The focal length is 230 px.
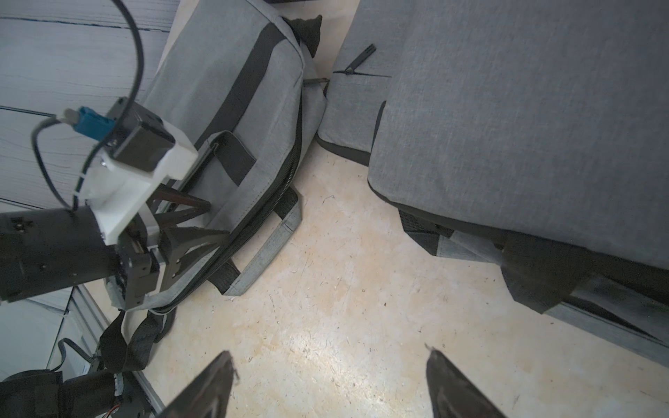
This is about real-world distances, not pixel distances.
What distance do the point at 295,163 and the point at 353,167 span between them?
0.06m

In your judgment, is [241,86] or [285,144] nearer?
[285,144]

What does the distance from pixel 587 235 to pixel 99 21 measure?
2.525 feet

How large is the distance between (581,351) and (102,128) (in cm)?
36.2

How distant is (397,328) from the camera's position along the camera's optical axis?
0.22 meters

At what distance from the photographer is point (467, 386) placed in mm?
72

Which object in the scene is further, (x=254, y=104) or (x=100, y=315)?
(x=100, y=315)

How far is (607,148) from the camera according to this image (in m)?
0.12

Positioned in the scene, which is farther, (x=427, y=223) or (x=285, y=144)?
(x=285, y=144)

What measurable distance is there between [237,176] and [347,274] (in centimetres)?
16.2

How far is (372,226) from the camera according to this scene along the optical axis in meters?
0.24

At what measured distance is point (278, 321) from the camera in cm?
27.8

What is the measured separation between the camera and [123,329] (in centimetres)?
42.0

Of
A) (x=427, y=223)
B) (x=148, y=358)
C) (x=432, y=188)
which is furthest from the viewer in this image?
(x=148, y=358)

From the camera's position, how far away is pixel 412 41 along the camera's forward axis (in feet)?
0.58

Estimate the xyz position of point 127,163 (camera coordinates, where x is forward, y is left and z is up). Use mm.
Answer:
(170, 148, 37)

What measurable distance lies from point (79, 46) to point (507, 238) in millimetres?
737

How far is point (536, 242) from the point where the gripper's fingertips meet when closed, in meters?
0.13

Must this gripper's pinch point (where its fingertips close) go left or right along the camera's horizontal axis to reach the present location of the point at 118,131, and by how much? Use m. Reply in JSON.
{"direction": "left", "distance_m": 0.151}

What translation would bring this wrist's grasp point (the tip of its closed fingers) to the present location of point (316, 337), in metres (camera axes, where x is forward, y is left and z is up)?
(0.157, 0.015, -0.069)

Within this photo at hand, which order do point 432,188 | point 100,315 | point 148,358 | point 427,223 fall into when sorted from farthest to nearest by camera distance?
point 100,315 > point 148,358 > point 427,223 > point 432,188

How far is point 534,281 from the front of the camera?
0.473 feet

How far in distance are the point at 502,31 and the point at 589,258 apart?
0.14 meters

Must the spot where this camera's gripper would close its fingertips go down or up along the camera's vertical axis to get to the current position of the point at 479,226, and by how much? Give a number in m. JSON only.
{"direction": "up", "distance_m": 0.045}

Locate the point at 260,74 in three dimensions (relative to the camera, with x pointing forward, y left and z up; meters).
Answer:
(0.273, 0.082, 0.155)

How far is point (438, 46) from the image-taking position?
16.5 centimetres

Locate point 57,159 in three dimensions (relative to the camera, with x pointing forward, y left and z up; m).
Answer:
(0.468, 0.546, 0.110)
